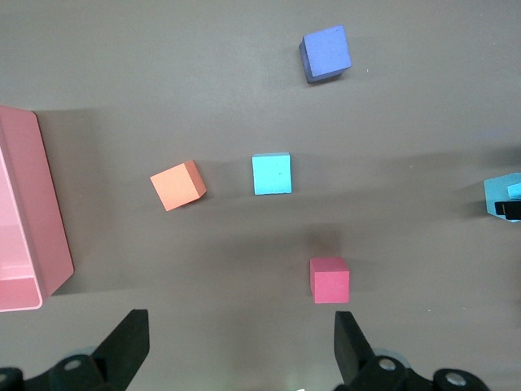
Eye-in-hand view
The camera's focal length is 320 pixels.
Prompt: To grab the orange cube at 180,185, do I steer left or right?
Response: left

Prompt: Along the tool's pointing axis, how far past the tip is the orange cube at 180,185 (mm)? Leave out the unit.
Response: 338

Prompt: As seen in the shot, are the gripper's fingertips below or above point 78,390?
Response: above

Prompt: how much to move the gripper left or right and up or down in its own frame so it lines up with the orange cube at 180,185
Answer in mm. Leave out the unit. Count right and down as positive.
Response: (-120, -54)

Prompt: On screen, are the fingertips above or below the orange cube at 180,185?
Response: below

